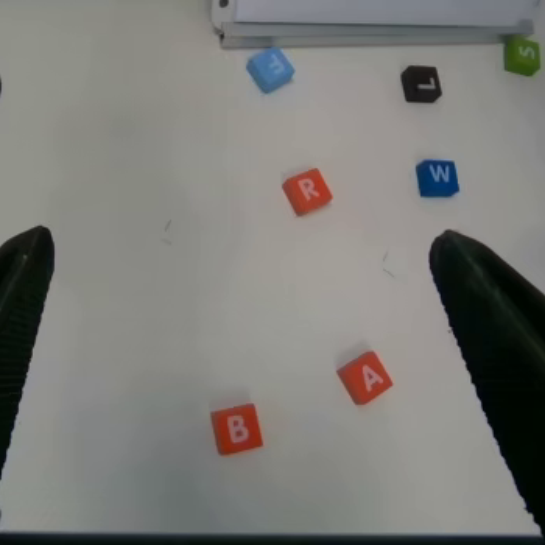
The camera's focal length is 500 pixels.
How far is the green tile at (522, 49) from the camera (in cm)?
48.7
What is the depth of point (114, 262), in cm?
37.7
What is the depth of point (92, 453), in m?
0.34
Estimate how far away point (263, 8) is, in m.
0.43
